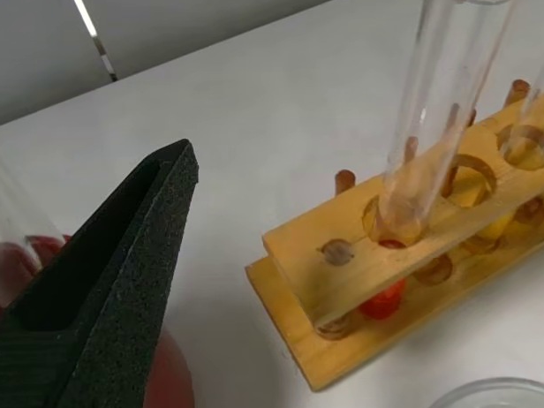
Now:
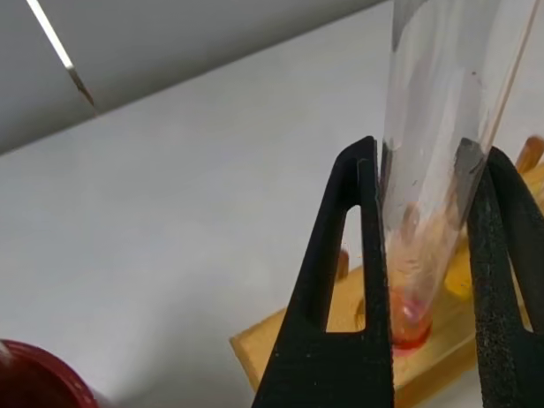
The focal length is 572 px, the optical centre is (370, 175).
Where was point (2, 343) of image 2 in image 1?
[64, 237]
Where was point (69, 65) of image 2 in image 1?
[94, 34]
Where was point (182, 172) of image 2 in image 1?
[198, 128]
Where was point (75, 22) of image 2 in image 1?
out of view
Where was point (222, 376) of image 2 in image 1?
[237, 301]
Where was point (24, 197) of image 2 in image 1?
[52, 149]
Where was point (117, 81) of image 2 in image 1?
[137, 47]
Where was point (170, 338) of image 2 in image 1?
[189, 270]
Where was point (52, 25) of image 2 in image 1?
out of view
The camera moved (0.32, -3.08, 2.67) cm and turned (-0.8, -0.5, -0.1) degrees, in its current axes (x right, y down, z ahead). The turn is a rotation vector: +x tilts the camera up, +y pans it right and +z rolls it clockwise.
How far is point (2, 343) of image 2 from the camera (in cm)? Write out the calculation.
Same point in image 1: (64, 237)
Lens distortion: small
With the camera's turn undone = (64, 237) rotated by (0.8, 0.5, 0.1) degrees = (71, 228)
Disparity in y = 228 - 343 = -115 px
Pixels from centre = 228 - 175 = 53 px
Depth = (focal length * move down - pixels from centre * move ahead) / disparity = (572 * (-3.08) - 53 * 2.67) / (-115) = (-1761.76 - 141.51) / (-115) = -1903.27 / (-115) = 16.6 cm
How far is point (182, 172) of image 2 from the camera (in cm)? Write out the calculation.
Same point in image 1: (198, 128)
Lens distortion: small
With the camera's turn undone = (198, 128) rotated by (0.8, 0.5, 0.1) degrees = (203, 120)
Disparity in y = 120 - 172 = -52 px
Pixels from centre = 120 - 175 = -55 px
Depth = (focal length * move down - pixels from centre * move ahead) / disparity = (572 * (-3.08) - (-55) * 2.67) / (-52) = (-1761.76 - (-146.85)) / (-52) = -1614.91 / (-52) = 31.1 cm
